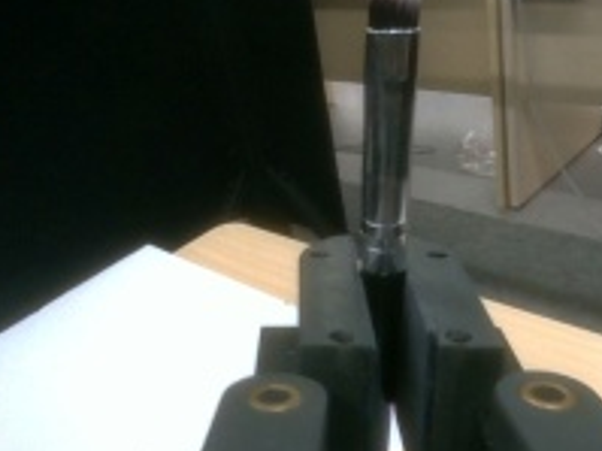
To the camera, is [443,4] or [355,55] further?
[355,55]

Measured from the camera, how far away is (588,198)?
179.5 centimetres

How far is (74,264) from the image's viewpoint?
1344 millimetres

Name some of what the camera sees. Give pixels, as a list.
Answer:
- makeup brush (388, 77)

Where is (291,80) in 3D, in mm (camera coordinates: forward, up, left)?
(1435, 313, 19)

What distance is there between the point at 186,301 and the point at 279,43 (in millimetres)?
973

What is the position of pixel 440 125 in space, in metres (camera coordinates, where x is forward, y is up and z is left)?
(2.379, 0.359, -0.503)

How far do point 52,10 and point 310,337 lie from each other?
1310 mm

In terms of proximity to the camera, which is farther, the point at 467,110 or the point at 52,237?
the point at 467,110

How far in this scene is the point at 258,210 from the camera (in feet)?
5.498

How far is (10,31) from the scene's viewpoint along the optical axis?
1.186m

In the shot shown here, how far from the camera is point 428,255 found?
106 mm

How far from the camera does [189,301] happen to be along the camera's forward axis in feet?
1.771

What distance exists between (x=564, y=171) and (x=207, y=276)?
1609 millimetres

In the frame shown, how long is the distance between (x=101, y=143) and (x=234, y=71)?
13.66 inches

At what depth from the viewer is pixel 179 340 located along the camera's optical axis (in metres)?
0.496

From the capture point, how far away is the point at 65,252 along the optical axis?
4.347 ft

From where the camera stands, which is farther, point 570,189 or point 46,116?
point 570,189
